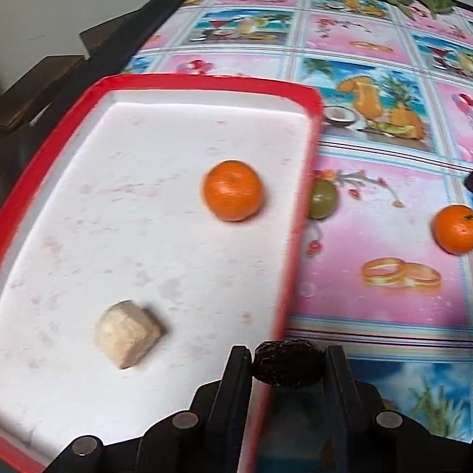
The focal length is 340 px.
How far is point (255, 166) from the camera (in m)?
0.231
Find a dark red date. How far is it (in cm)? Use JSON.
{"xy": [287, 362], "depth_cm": 11.7}
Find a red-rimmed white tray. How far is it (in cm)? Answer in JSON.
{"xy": [28, 260], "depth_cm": 19.0}
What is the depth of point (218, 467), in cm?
6.7
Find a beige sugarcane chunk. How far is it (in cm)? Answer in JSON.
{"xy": [128, 333], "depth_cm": 14.4}
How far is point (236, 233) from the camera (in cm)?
20.5
